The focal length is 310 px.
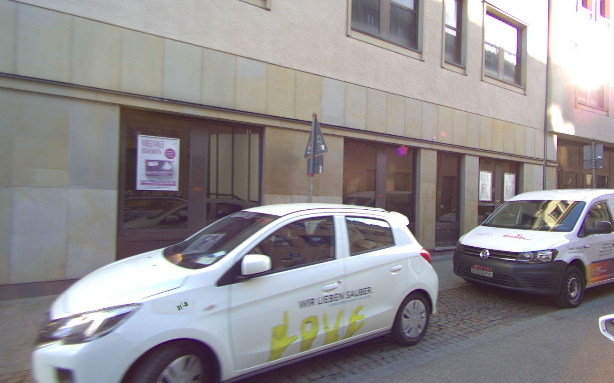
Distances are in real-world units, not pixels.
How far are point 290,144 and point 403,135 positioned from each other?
3.17m

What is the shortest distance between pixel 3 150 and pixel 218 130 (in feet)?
9.76

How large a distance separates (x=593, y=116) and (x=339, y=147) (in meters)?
12.0

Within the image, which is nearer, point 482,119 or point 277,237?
point 277,237

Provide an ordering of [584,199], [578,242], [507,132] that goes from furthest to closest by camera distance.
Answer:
[507,132], [584,199], [578,242]

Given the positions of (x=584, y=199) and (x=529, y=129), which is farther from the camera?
(x=529, y=129)

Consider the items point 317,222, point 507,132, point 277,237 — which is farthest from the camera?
point 507,132

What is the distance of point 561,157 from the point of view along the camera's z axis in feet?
40.6

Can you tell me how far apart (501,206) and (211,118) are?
19.3 ft

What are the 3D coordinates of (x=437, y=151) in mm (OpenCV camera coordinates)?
(3482, -1104, 8574)

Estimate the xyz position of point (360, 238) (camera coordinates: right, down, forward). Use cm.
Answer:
(62, 53, 384)

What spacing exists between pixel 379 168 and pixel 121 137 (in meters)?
5.36

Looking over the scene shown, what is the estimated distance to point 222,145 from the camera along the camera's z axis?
5802 mm

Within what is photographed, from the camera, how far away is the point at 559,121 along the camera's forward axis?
11338mm

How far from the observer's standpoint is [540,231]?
4954 millimetres

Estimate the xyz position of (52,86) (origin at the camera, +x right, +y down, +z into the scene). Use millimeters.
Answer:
(-3622, -1455, 4434)

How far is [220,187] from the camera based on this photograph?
5.81 metres

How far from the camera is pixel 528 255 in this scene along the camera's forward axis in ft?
15.9

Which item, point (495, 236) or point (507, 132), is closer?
point (495, 236)

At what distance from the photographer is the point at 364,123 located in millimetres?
7225

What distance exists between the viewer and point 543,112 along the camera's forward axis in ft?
36.2

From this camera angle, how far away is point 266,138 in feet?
20.0

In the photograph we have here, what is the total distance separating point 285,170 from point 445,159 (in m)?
5.03
